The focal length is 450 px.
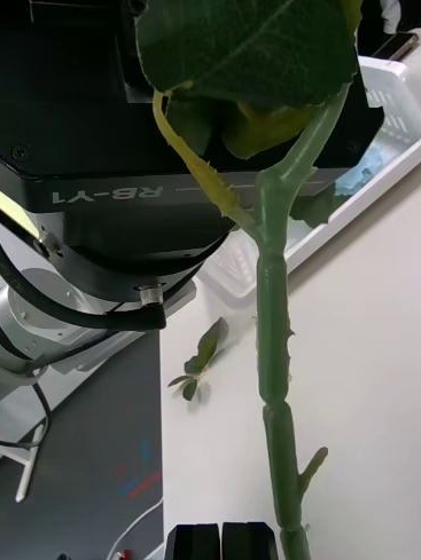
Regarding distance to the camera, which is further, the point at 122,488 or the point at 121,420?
the point at 121,420

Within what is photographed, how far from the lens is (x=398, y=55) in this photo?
0.85 m

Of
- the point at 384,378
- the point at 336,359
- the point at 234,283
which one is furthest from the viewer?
the point at 234,283

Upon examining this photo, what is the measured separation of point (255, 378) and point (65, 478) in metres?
2.36

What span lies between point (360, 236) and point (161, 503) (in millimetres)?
1571

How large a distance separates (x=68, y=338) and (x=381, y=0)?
131.3 centimetres

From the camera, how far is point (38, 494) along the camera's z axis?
2621 mm

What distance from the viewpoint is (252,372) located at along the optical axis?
1.911 feet

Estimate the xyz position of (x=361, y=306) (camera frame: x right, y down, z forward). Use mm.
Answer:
(174, 31, 516)

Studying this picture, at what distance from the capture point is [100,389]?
2.93 m

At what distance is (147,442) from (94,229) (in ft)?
7.09

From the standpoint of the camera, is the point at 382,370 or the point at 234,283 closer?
the point at 382,370

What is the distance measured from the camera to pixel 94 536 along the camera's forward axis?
6.386ft

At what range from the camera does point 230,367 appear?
62.8 centimetres

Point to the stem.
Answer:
[280, 404]

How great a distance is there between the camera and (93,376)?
316.7 centimetres

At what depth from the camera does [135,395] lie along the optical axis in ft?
8.28

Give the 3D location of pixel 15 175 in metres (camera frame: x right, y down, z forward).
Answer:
(-0.043, -0.023, 0.100)
